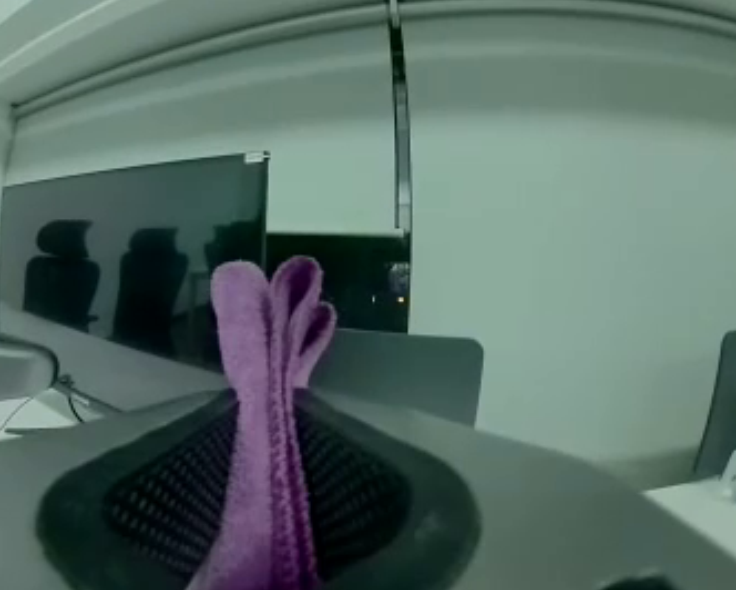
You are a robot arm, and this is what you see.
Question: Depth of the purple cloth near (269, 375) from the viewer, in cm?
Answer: about 10.6 cm

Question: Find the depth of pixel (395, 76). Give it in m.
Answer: about 0.709 m

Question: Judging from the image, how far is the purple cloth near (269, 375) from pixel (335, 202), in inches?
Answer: about 27.3 in

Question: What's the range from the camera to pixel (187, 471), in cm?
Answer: about 7.6 cm

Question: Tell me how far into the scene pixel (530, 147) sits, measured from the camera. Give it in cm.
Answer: about 69.5 cm

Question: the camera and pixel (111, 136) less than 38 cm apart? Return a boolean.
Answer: false

